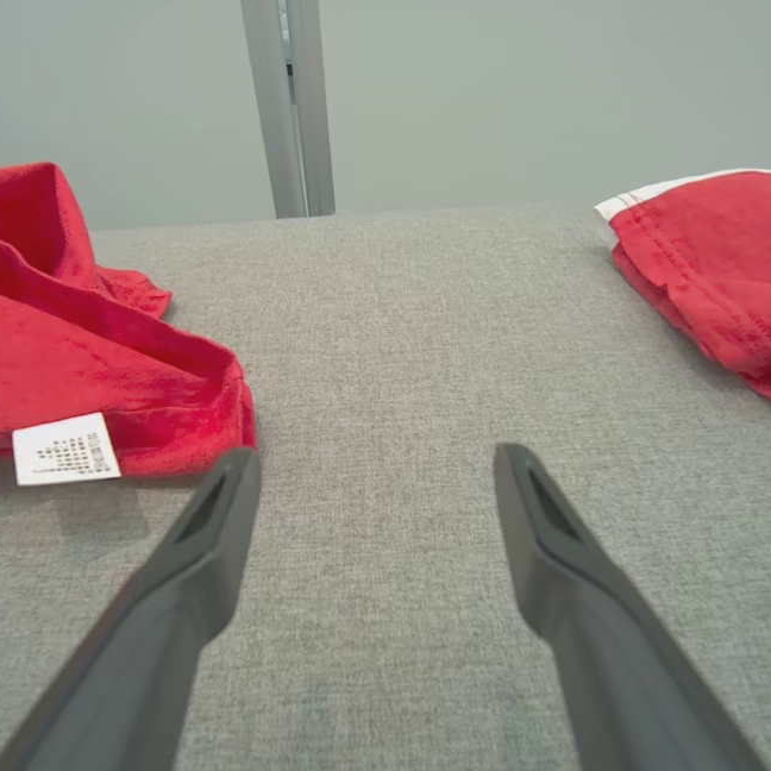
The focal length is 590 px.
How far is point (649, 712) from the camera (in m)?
0.06
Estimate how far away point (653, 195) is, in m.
0.29
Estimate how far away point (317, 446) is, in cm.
20.8
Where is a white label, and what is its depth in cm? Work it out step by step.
Pixel: (61, 450)
Edges: (15, 456), (110, 444)
Span in pixels = √((110 - 15)² + (456 - 444)²) = 96 px
Real span ≈ 2.7 cm
Depth = focal length · real span / span in pixels = 590 · 2.7 / 96 = 16.6 cm
